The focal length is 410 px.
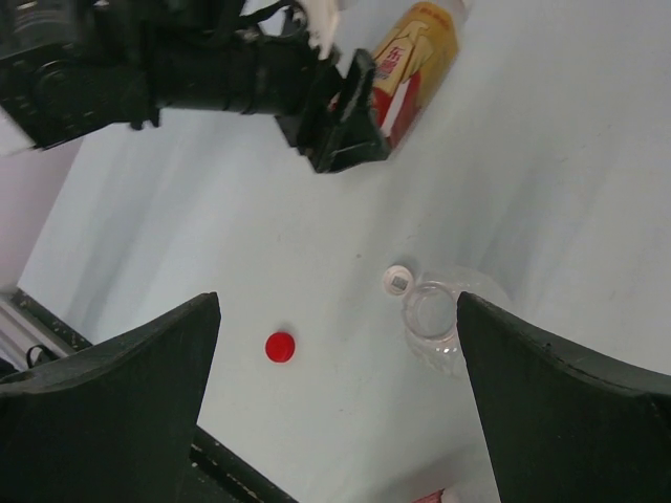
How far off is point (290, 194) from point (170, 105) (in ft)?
0.755

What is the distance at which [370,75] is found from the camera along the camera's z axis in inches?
11.36

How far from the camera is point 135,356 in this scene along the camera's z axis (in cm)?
9.0

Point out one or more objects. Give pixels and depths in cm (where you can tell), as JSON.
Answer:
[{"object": "clear unlabelled bottle", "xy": [432, 315]}, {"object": "red cap", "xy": [280, 347], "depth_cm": 44.2}, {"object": "white cap", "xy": [397, 279], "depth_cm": 41.1}]

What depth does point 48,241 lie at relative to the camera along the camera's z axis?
685 mm

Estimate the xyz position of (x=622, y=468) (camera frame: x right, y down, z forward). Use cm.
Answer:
(4.5, 3.4, 6.4)

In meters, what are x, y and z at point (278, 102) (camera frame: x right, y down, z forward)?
(-0.046, -0.114, 0.305)

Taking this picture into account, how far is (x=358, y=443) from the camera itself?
1.285 ft

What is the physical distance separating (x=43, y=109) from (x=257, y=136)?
1.072 ft

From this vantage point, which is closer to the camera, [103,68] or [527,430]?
[527,430]

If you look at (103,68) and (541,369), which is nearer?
(541,369)

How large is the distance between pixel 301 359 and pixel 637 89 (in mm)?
408

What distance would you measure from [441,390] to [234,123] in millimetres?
431

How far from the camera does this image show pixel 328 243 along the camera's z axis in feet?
1.497

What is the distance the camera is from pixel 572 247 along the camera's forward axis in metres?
0.353

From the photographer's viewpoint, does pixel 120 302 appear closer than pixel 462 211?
No

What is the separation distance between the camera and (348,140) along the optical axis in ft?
1.119

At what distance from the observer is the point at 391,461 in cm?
37.5
